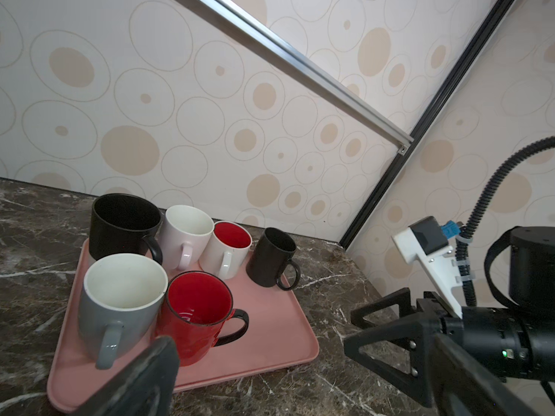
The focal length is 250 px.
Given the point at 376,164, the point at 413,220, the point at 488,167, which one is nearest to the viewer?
the point at 488,167

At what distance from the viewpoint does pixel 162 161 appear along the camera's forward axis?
1.985ft

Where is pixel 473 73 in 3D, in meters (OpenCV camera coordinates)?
(0.612, -0.391, 0.723)

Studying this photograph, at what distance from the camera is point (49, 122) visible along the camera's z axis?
497 millimetres

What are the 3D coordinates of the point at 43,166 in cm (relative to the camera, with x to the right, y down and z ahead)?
(-44.6, -7.6, 52.6)

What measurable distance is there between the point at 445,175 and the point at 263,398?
75.6cm

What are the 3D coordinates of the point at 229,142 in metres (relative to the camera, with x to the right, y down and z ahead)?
(-0.115, -0.153, 0.641)

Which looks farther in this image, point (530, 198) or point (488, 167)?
point (488, 167)

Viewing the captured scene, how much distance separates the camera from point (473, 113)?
0.706 metres

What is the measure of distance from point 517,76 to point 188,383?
99.6 centimetres

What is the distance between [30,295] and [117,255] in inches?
5.28

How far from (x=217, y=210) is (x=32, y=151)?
37.3 cm

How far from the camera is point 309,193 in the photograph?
32.47 inches

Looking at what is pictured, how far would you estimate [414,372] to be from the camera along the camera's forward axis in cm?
20.2

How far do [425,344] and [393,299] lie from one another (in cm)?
10.0

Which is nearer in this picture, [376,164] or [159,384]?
[159,384]

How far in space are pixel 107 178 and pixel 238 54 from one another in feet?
1.243

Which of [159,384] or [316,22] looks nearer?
[159,384]

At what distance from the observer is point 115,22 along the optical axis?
455mm

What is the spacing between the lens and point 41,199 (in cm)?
48.2

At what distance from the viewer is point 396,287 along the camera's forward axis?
2.663ft

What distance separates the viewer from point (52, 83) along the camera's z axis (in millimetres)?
472

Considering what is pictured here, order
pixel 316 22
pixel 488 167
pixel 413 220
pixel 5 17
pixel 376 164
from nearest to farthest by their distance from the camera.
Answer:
pixel 5 17
pixel 316 22
pixel 488 167
pixel 413 220
pixel 376 164
